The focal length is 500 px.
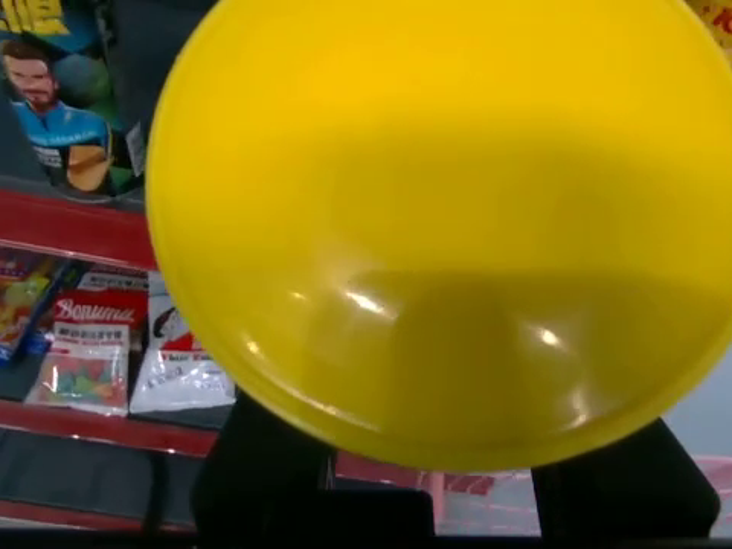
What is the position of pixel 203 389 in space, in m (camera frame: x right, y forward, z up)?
(-0.211, 0.649, -0.150)

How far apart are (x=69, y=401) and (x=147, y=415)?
96mm

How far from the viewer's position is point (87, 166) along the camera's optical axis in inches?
12.69

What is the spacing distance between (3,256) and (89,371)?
23.0 cm

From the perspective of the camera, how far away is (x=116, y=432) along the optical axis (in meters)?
0.649

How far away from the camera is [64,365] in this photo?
65.0 centimetres

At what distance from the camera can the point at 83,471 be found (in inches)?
37.34

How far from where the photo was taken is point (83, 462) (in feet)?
3.140

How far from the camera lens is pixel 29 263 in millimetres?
719

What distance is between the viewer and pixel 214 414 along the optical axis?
648 millimetres

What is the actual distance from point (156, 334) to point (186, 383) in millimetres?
78

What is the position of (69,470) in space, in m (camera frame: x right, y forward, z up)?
(-0.559, 0.948, -0.370)

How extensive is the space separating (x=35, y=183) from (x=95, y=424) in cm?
42.4

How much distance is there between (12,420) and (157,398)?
0.196 metres

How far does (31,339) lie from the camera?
0.671 metres

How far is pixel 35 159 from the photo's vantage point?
1.127ft

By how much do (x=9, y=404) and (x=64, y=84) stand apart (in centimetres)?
53.3

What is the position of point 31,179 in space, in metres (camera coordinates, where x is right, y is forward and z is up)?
(-0.220, 0.333, 0.063)
